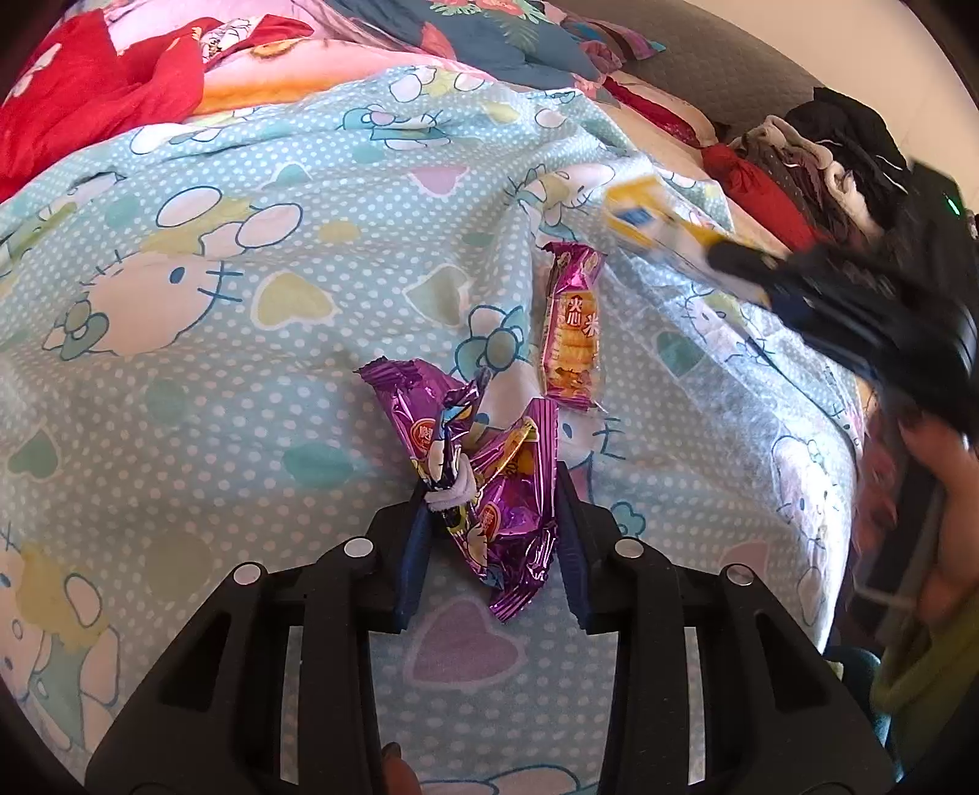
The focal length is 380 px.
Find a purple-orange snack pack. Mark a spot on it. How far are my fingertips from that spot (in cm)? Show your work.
Where the fingertips would meet: pixel (488, 488), depth ≈ 13.1 cm
Purple-orange snack pack: pixel (571, 331), depth ≈ 15.4 cm
Ahead = object depth - fingertip depth = 15.4 - 13.1 = 2.3 cm
Right of the fingertips ≈ 3.4 cm
Down from the fingertips ≈ -5.9 cm
Distance = √(ahead² + right² + down²) = √(2.3² + 3.4² + (-5.9)²) = 7.2 cm
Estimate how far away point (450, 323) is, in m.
0.146
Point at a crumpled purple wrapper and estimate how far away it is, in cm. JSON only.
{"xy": [490, 490], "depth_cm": 9.6}
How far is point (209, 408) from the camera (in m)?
0.093
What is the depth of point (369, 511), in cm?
9.9
